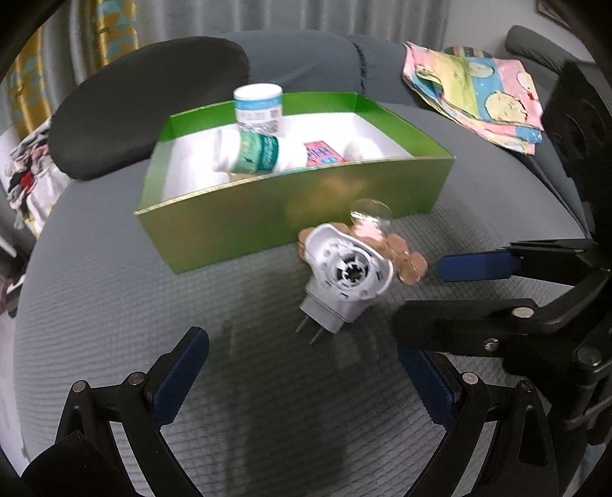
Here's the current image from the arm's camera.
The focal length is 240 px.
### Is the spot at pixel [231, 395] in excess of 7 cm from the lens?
Yes

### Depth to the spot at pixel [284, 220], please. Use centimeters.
17.0 cm

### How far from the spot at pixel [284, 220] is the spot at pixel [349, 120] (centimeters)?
25.1 cm

